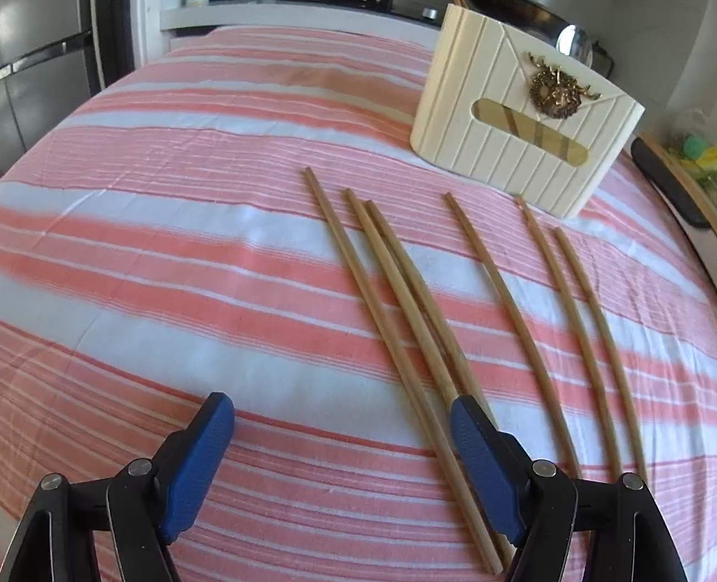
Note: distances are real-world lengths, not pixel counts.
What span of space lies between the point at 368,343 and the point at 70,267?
0.159m

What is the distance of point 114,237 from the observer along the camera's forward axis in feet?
0.481

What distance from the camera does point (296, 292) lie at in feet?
0.487

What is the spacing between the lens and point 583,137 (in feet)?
0.604

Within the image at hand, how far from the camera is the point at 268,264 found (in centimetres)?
15.5

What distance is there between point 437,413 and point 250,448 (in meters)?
0.073

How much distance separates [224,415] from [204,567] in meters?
0.056

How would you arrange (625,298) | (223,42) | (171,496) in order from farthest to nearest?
(223,42) > (625,298) > (171,496)

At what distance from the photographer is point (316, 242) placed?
0.168m

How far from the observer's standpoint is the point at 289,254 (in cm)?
16.1

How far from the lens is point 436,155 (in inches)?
9.24

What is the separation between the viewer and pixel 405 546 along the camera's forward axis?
0.093m

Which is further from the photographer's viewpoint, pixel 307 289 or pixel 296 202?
pixel 296 202

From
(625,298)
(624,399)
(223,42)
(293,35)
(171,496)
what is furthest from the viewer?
(293,35)

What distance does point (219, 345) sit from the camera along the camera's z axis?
0.126 m

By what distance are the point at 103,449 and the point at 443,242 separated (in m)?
0.193

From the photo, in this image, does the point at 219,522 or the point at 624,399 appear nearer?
the point at 219,522

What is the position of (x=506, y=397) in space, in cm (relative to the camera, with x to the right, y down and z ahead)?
(6.7, 4.7, 13.6)

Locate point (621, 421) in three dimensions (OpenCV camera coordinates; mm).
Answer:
(152, 71, 139)

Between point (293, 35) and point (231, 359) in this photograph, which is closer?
point (231, 359)

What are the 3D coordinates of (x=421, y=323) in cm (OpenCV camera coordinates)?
(2.8, 1.4, 14.8)

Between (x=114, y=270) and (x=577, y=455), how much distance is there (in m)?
0.244

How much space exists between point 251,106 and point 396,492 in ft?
0.959
